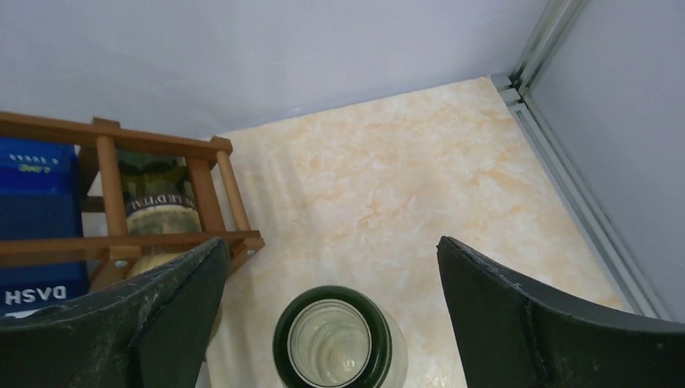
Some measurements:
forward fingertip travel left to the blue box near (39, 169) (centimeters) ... 11.8
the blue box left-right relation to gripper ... left
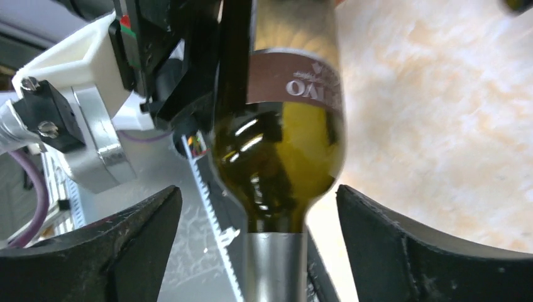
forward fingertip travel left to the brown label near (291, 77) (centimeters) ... 2.6
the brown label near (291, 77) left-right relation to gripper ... right
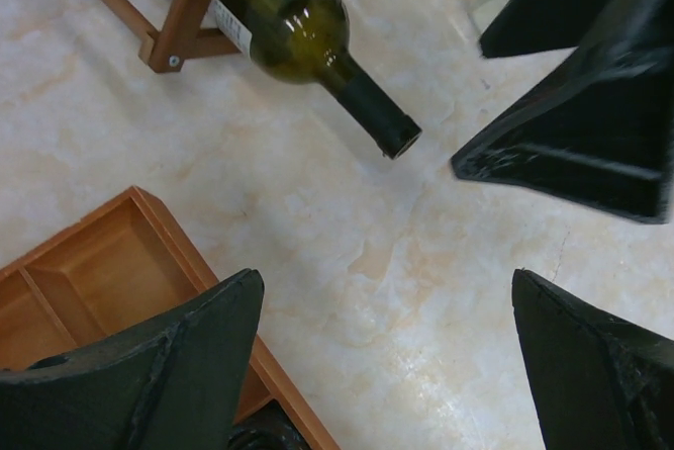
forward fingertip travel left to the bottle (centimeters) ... 19.5
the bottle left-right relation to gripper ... left
